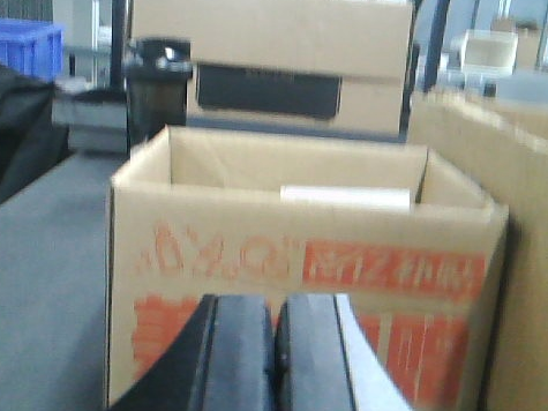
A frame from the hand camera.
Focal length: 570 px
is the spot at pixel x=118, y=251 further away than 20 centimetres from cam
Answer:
yes
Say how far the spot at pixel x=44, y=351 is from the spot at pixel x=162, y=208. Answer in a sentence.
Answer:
Taking depth into account, the spot at pixel x=44, y=351 and the spot at pixel x=162, y=208 are 19.9 centimetres apart.
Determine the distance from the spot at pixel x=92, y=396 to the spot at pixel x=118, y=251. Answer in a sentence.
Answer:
The distance separating the spot at pixel x=92, y=396 and the spot at pixel x=118, y=251 is roughly 13.5 centimetres.
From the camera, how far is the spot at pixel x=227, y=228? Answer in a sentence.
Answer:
Seen from the camera, the spot at pixel x=227, y=228 lies at a depth of 28.3 centimetres.
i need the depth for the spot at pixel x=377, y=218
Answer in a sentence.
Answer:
The spot at pixel x=377, y=218 sits 28.5 centimetres from the camera.
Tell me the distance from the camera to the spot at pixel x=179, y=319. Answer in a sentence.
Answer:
The spot at pixel x=179, y=319 has a depth from the camera of 29.6 centimetres.
